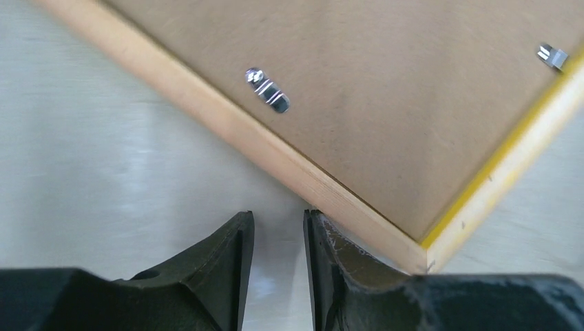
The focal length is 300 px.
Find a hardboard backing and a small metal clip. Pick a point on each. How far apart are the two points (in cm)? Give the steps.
Hardboard backing: at (412, 78), depth ≈ 14.2 cm
Small metal clip: at (266, 89), depth ≈ 13.7 cm
Difference across the image ≈ 7.0 cm
Depth difference = 14.2 - 13.7 = 0.5 cm
Distance = √(difference across the image² + depth difference²) = √(7.0² + 0.5²) = 7.0 cm
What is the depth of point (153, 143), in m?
0.14
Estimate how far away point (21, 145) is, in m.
0.13
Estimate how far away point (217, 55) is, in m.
0.13
